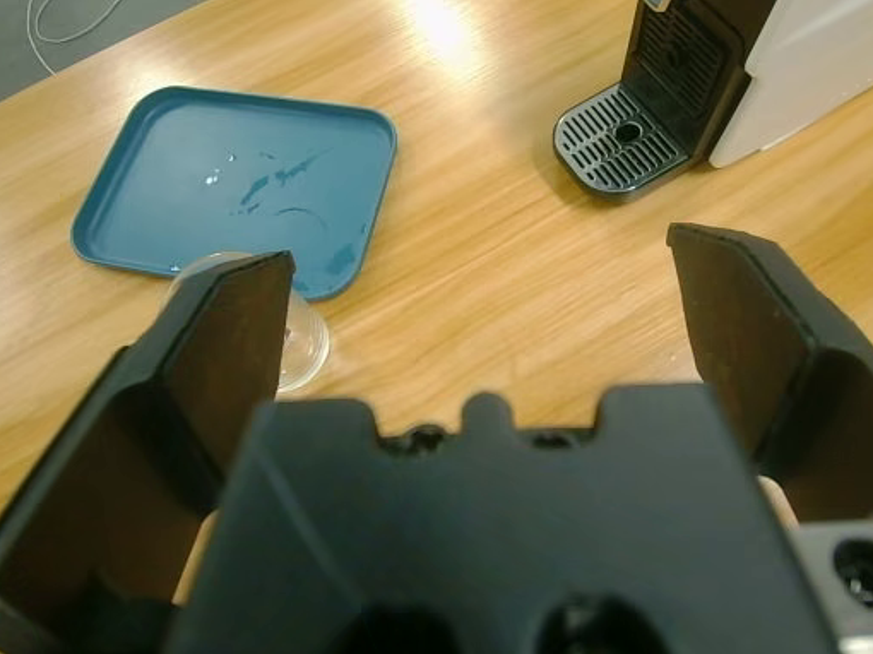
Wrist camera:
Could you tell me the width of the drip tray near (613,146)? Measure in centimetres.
Around 8.4 cm

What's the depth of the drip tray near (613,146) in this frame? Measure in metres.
Around 0.374 m

